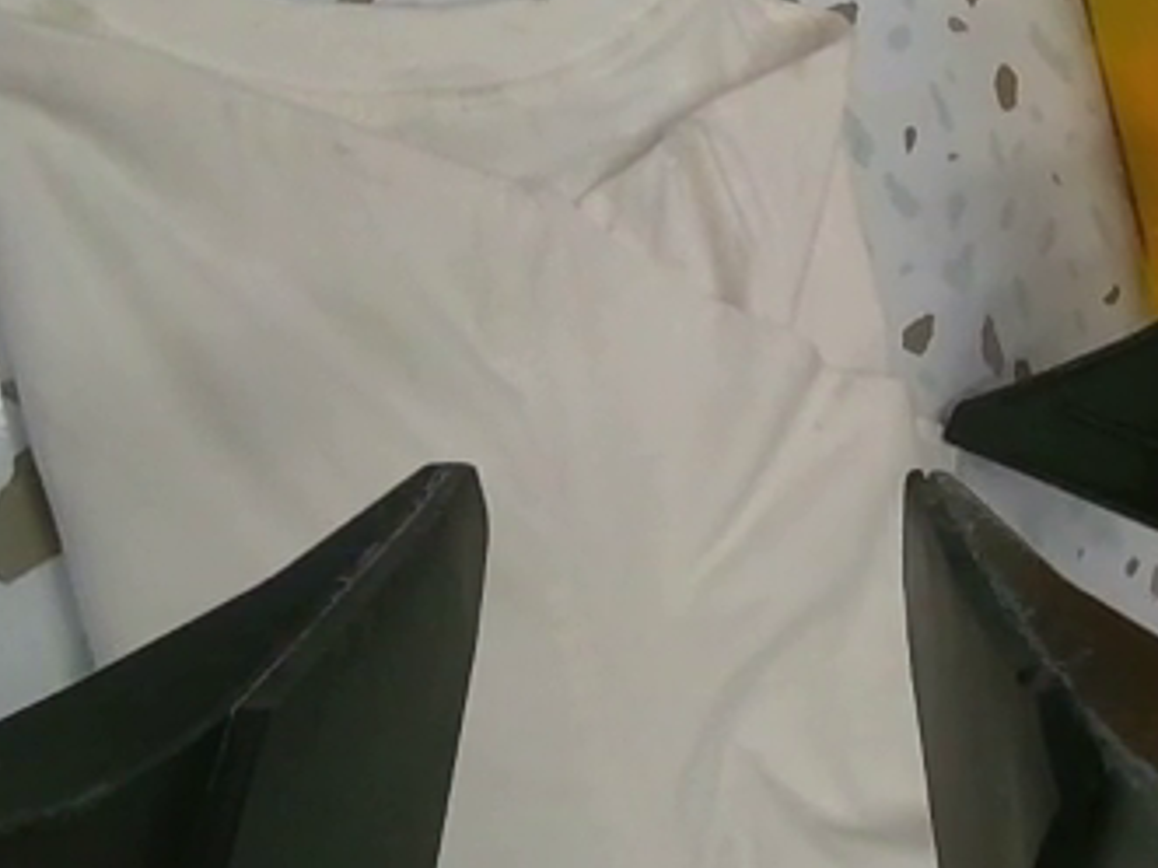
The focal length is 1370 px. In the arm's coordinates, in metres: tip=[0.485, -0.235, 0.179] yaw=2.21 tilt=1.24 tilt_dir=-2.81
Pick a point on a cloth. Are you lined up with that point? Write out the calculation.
Cloth: at (316, 250)
Going straight down, the gripper lands at: (139, 567)
Gap right in the image ≈ 0.030 m
Gap up in the image ≈ 0.070 m
Image right, in the arm's axes = (cos(yaw), sin(yaw)) = (cos(2.21), sin(2.21)) = (-0.597, 0.803)
Image up, in the arm's axes = (-sin(yaw), cos(yaw)) = (-0.803, -0.597)
Move = gap right · image right + gap up · image up = 0.030 · (-0.597, 0.803) + 0.070 · (-0.803, -0.597) = (-0.074, -0.018) m
Target = tip + move = (0.485, -0.235) + (-0.074, -0.018) = (0.411, -0.253) m
Distance to move = √((-0.074)² + (-0.018)²) = 0.076 m
Lined up (within 0.02 m)? 0.076 ≥ 0.02, so no
